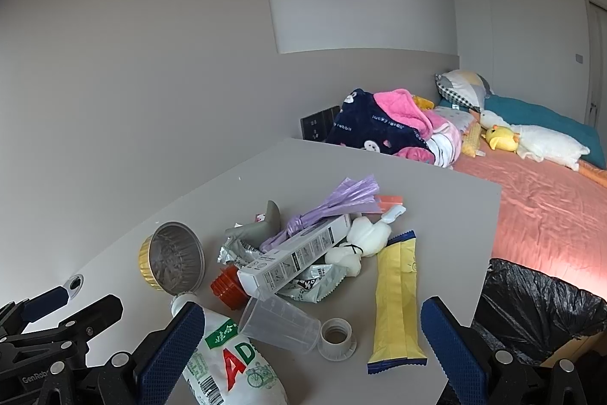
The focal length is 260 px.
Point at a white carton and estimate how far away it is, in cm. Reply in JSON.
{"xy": [282, 264], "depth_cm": 22.4}
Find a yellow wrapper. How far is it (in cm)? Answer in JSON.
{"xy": [396, 343], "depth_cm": 17.6}
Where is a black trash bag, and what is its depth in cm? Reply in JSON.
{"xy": [529, 312], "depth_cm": 32.5}
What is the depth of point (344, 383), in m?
0.176
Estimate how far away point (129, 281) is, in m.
0.286
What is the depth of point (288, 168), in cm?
48.8
